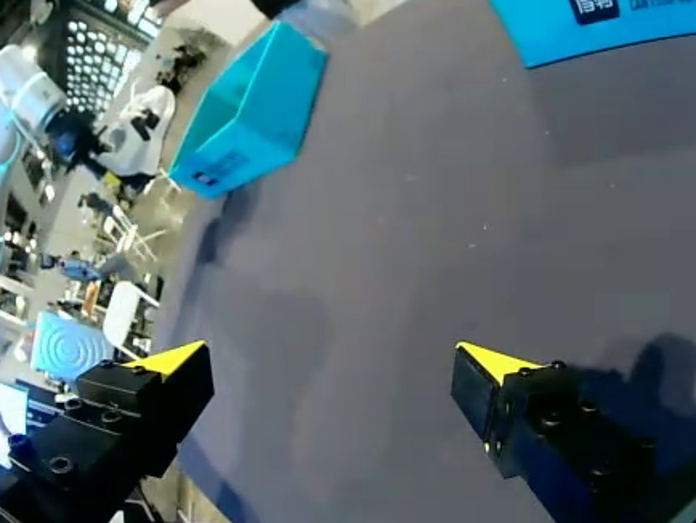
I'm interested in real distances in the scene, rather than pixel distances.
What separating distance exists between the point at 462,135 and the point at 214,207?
2.158 ft

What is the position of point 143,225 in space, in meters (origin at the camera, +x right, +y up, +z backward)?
(-3.356, 0.522, -4.801)

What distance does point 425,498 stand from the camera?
25.1 centimetres

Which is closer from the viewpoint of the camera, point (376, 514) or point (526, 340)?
point (526, 340)

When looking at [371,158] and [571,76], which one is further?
[371,158]

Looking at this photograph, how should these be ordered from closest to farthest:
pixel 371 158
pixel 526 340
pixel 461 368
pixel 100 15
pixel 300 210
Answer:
pixel 461 368 → pixel 526 340 → pixel 371 158 → pixel 300 210 → pixel 100 15

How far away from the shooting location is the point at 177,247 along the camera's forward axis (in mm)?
925

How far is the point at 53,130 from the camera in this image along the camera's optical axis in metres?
0.388

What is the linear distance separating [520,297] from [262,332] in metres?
0.369

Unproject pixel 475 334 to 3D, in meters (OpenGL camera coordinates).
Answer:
(0.113, -0.067, -0.281)

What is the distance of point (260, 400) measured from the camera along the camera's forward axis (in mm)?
448

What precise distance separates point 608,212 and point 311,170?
0.441 m

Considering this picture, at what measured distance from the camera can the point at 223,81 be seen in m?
0.765

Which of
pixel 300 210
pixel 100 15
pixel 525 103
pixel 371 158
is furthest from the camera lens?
pixel 100 15

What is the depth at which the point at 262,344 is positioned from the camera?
19.07 inches

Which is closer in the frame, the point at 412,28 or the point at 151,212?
the point at 412,28

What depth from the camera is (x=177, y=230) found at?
3.593m

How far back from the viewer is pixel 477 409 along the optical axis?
0.320 feet

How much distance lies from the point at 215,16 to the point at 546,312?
6.715 m

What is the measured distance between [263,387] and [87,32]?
8.281 meters

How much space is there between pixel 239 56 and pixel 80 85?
8.166 m

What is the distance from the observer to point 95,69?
5027 millimetres

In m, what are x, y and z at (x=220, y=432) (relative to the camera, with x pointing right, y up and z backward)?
(-0.209, -0.294, -0.490)
